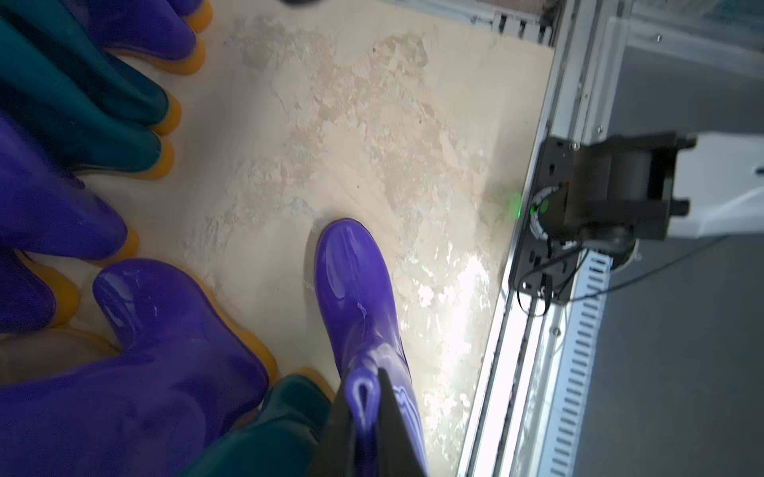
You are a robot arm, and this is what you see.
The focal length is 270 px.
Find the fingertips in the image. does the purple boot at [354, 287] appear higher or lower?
Higher.

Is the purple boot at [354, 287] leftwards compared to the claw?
Yes.

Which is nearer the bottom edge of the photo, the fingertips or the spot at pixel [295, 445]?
The spot at pixel [295, 445].

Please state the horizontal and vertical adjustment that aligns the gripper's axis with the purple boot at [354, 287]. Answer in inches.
Left 0.6 inches / down 3.5 inches.

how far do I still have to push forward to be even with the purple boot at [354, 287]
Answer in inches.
6.5 inches.

